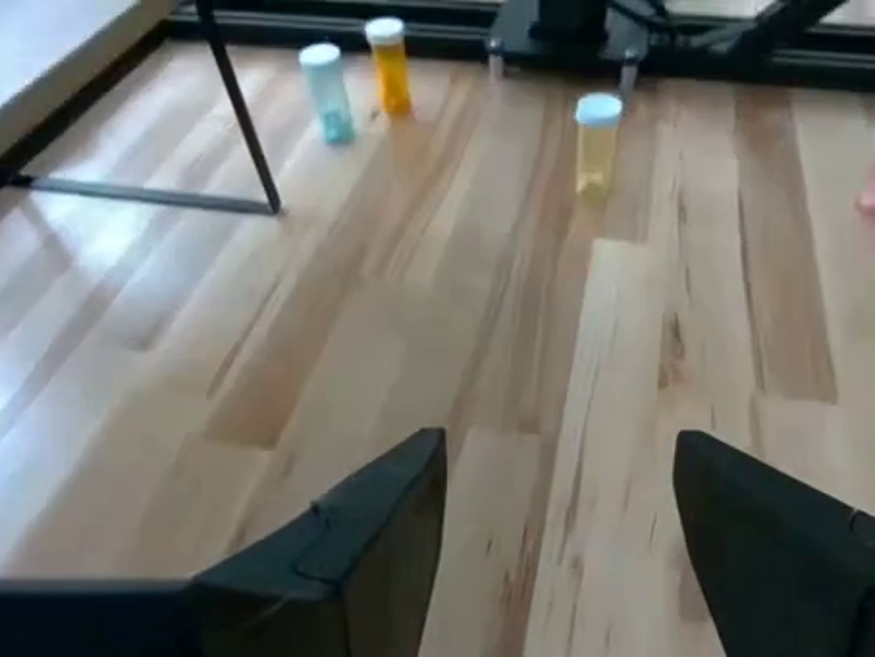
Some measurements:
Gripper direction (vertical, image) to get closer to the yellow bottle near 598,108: up.
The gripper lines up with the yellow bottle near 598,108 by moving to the right.
